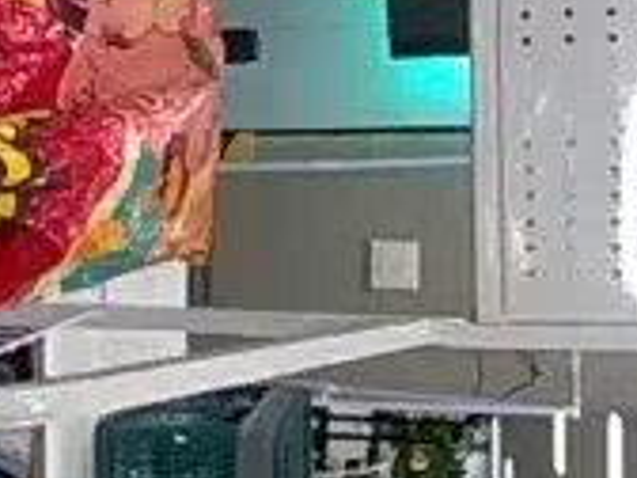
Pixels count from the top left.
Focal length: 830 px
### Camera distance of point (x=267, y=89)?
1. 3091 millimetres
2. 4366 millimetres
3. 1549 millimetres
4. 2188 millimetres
4. 2188 millimetres

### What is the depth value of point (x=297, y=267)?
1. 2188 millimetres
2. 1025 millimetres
1. 2188 millimetres

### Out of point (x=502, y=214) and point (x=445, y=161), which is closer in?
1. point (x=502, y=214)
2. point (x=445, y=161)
1. point (x=502, y=214)

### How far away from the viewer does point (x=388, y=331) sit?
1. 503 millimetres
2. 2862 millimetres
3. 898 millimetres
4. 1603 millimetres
1. 503 millimetres

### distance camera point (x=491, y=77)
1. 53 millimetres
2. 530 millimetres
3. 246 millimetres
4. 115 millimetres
2. 530 millimetres

